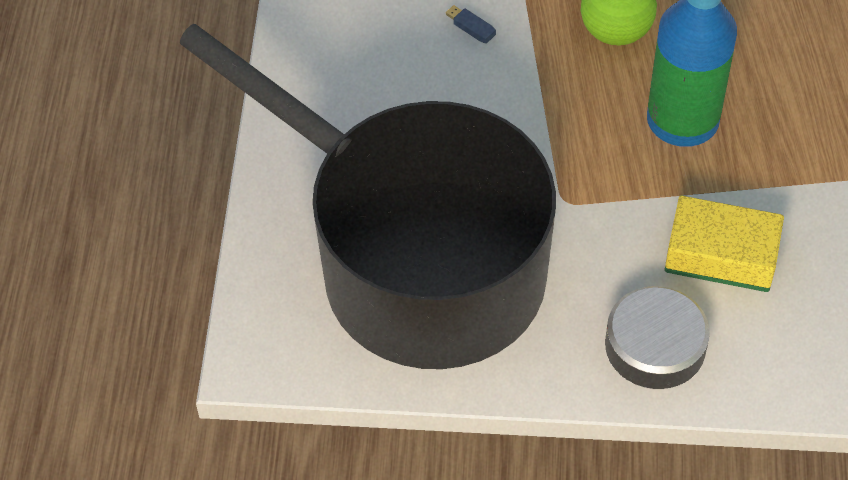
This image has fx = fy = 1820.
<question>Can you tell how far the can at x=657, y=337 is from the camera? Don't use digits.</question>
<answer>one hundred fifty centimetres</answer>
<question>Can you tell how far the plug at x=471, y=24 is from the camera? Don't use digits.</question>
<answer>one hundred seventy-three centimetres</answer>
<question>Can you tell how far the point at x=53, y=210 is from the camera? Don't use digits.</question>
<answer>two hundred forty-one centimetres</answer>
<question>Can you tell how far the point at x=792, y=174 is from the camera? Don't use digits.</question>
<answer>one hundred sixty-four centimetres</answer>
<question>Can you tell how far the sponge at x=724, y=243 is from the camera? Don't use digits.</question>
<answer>one hundred fifty-five centimetres</answer>
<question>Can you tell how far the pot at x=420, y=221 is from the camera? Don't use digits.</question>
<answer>one hundred sixty-one centimetres</answer>
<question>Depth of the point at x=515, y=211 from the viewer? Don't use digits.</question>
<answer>one hundred sixty-one centimetres</answer>
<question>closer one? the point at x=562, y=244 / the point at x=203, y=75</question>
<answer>the point at x=562, y=244</answer>
